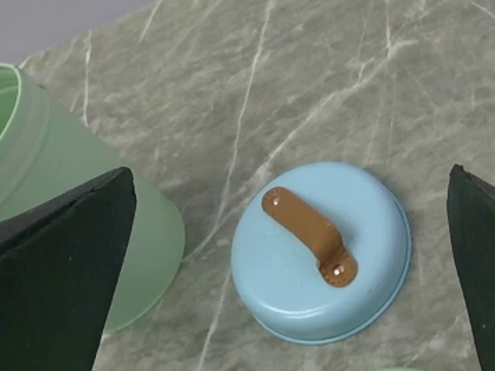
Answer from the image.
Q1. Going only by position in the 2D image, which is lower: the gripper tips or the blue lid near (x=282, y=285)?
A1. the blue lid near (x=282, y=285)

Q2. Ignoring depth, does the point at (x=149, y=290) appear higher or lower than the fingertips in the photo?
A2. lower

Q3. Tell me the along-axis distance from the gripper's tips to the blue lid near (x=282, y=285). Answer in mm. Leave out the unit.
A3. 41

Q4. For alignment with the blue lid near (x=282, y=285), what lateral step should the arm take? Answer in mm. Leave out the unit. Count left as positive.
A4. +8

